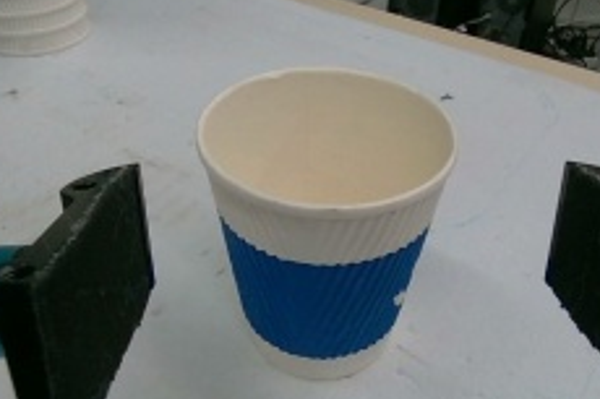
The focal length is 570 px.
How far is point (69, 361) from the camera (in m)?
0.079
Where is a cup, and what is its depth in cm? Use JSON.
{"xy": [327, 144], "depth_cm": 20.2}
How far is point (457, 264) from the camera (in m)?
0.253
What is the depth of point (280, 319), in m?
0.181
